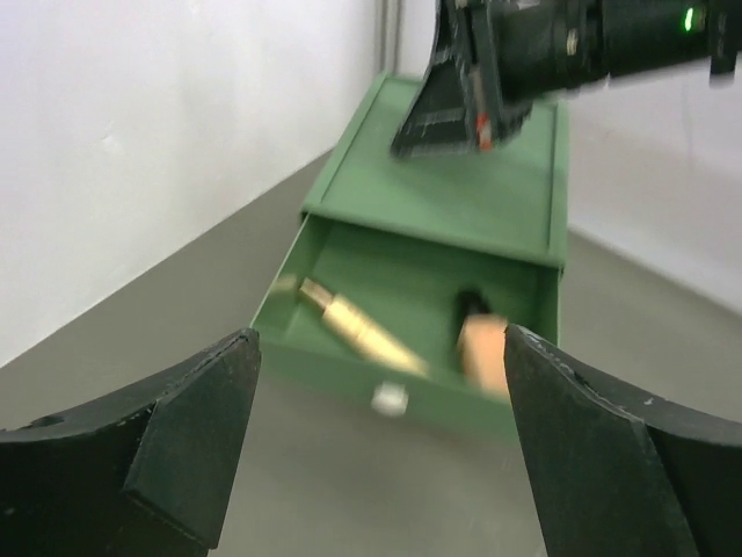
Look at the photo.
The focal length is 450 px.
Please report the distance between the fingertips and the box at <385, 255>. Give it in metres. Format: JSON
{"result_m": 0.230}
